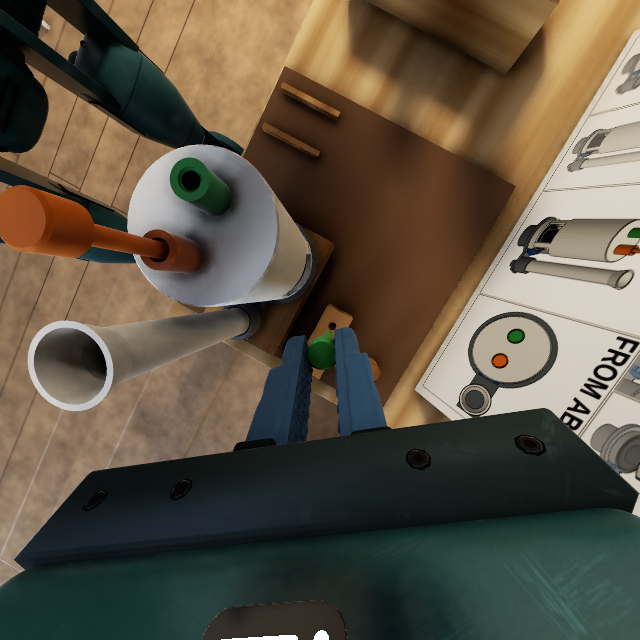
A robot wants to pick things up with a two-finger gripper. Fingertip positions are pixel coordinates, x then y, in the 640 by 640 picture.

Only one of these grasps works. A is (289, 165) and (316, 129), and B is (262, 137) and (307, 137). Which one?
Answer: A

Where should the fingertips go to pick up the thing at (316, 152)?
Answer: [[277, 160], [308, 125]]

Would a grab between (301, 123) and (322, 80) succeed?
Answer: Yes

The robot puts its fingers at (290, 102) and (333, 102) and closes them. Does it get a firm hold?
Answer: No

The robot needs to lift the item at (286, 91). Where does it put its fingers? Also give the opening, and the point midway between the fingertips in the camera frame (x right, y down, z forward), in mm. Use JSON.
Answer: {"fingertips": [[301, 117], [320, 88]], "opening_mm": 35, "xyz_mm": [-10, -233, 294]}

